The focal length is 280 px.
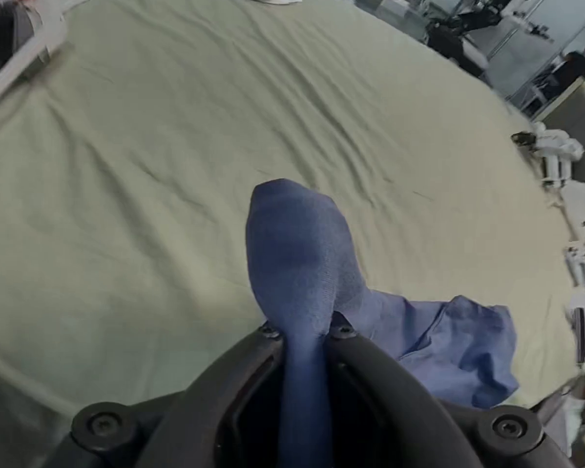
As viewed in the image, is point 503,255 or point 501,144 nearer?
point 503,255

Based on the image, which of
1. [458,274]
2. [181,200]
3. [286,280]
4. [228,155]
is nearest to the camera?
[286,280]

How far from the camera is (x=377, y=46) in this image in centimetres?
60.6

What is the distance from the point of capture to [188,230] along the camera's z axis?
0.265 m

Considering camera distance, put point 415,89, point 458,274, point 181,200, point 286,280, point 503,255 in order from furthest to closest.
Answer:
point 415,89, point 503,255, point 458,274, point 181,200, point 286,280

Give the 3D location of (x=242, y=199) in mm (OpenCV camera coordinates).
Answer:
(-55, -37, 298)

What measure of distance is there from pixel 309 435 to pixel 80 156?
1.079 feet

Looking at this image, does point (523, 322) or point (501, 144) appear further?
point (501, 144)

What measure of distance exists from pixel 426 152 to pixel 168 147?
43.4 cm

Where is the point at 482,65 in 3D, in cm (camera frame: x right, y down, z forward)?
(186.8, -159.7, 191.9)

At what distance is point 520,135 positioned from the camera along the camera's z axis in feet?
2.322

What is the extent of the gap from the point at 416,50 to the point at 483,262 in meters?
0.743

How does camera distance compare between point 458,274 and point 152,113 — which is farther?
point 458,274

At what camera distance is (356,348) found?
8.4cm

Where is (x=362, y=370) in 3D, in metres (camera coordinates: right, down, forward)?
(0.019, 0.040, 0.074)

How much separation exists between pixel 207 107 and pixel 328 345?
339 mm

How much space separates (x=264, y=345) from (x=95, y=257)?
0.221m

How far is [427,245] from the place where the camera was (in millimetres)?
367

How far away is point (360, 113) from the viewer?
1.425 ft

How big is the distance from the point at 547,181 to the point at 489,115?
315mm

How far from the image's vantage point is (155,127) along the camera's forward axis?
0.292m

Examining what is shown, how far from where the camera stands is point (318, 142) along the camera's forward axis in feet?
1.214

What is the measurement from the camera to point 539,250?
0.498 m
